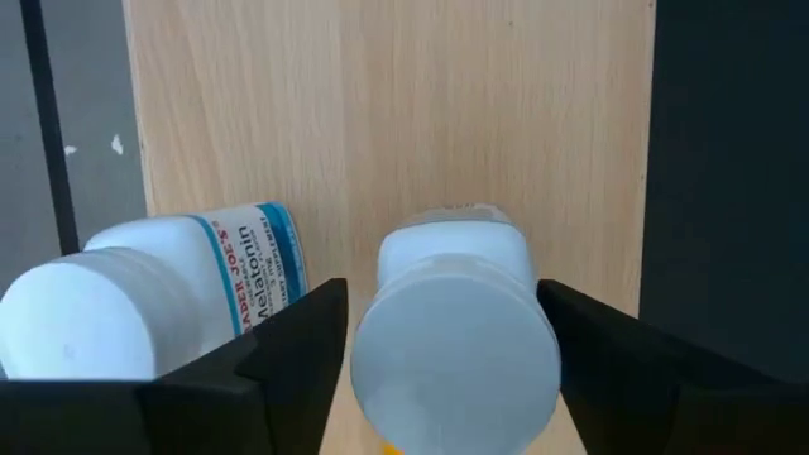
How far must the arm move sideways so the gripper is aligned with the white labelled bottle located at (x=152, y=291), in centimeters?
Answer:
left 6.6
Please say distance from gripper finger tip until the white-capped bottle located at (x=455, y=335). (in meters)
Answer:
0.039
